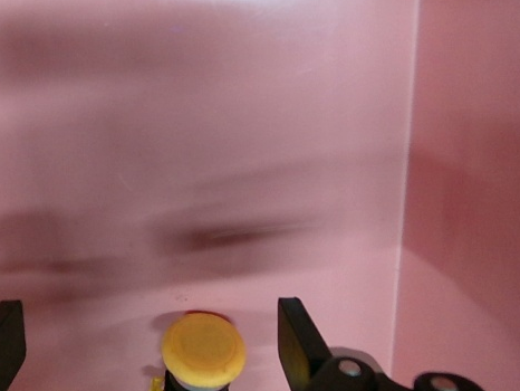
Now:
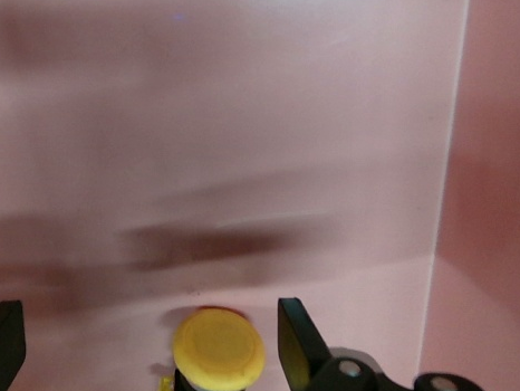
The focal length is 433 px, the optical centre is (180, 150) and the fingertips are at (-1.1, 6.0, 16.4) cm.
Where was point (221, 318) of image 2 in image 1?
[206, 322]
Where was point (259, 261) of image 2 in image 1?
[244, 261]
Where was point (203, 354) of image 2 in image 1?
[189, 354]
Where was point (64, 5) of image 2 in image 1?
[65, 26]
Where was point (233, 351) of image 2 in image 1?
[216, 350]
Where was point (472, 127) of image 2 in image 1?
[425, 132]
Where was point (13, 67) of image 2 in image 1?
[17, 81]
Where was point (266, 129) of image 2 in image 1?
[250, 134]
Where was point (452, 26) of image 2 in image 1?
[406, 41]
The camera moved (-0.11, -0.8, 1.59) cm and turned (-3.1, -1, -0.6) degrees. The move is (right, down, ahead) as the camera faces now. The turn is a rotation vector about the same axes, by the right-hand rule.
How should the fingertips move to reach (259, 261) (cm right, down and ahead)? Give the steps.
In image 1: (244, 261)
Lens distortion: small
Corrected for the turn = (244, 261) rotated by (3.1, 1, 0.6) degrees = (250, 237)
Parallax in y = 237 − 261 = -24 px
Pixels from centre = 237 − 150 = 87 px
Depth = (focal length × move down − pixels from centre × move ahead) / parallax = (433 × (-0.8) − 87 × 1.59) / (-24) = (-346.4 − 138.33) / (-24) = -484.73 / (-24) = 20.2 cm
Right of the camera = (x − centre x) × depth / focal length = (259 − 180) × 20.2 / 433 = 3.7 cm
Down from the camera = (y − centre y) × depth / focal length = (261 − 150) × 20.2 / 433 = 5.2 cm
Offset = (right, down, depth) − fingertips = (3.7, 5.2, 20.2) − (-1.1, 6.0, 16.4) = (4.8, -0.8, 3.8) cm
Between the fingers? no
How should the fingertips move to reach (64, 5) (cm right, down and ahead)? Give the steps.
In image 1: (65, 26)
Lens distortion: small
Corrected for the turn = (65, 26) rotated by (3.1, 1, 0.6) degrees = (73, 0)
Parallax in x = 73 − 64 = 9 px, too small to triangulate
Depth ≈ 15.4 cm
Right of the camera = (x − centre x) × depth / focal length = (64 − 180) × 15.4 / 433 = -4.1 cm
Down from the camera = (y − centre y) × depth / focal length = (5 − 150) × 15.4 / 433 = -5.2 cm
Offset = (right, down, depth) − fingertips = (-4.1, -5.2, 15.4) − (-1.1, 6.0, 16.4) = (-3.0, -11.2, -1.0) cm
Between the fingers? no
